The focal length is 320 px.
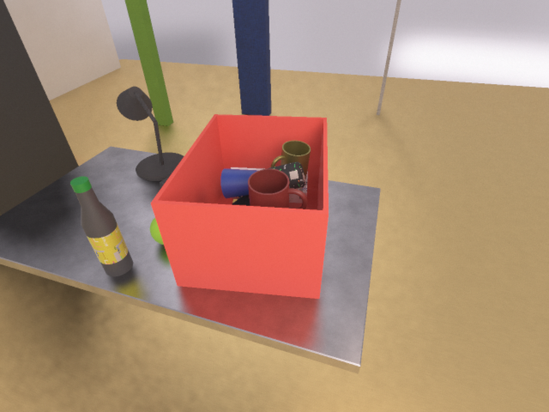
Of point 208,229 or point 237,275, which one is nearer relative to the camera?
point 208,229

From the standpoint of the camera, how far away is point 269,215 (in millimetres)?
523

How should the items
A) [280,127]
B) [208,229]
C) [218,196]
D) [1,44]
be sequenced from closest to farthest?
1. [208,229]
2. [280,127]
3. [218,196]
4. [1,44]

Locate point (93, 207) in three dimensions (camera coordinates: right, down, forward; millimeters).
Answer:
(-344, 2, 604)

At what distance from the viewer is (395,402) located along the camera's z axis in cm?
121.0

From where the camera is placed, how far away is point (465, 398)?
3.995 ft

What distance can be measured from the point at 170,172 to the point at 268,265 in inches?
22.28

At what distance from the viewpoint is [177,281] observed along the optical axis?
665 mm

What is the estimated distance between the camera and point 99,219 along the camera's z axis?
613mm

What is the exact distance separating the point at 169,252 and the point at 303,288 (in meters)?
0.270

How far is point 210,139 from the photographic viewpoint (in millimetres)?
807

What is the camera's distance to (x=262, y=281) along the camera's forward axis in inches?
24.82

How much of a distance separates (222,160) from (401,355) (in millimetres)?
1122

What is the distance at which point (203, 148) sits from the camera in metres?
0.761

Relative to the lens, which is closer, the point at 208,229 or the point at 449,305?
the point at 208,229

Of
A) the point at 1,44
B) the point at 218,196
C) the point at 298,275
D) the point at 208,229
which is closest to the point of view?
the point at 208,229

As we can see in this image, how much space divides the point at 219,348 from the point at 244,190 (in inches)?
38.96

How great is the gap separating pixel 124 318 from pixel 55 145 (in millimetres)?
962

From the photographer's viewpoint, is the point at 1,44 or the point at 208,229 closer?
the point at 208,229

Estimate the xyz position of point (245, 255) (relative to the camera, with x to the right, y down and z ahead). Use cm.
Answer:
(-5.3, 9.2, 59.0)

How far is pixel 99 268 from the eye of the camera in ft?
2.354

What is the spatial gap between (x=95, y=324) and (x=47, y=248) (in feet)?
2.982

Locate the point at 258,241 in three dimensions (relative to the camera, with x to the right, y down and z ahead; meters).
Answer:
(-0.028, 0.063, 0.564)
